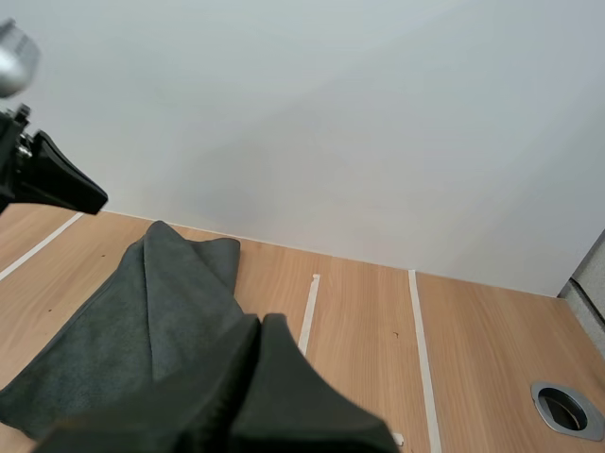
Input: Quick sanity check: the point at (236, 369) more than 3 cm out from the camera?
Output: yes
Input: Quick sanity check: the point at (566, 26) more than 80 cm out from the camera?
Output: no
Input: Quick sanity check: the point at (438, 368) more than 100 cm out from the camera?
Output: no
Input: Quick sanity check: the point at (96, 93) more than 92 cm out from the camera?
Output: no
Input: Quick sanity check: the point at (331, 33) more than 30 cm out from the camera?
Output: yes
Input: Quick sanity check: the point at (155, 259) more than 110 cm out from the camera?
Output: no
